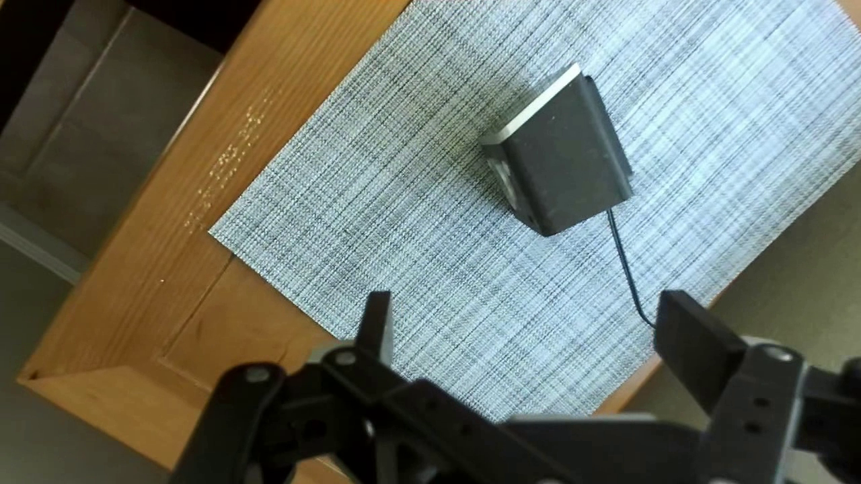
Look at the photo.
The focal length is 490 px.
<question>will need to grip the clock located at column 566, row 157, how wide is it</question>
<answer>Roughly 7.2 cm.</answer>
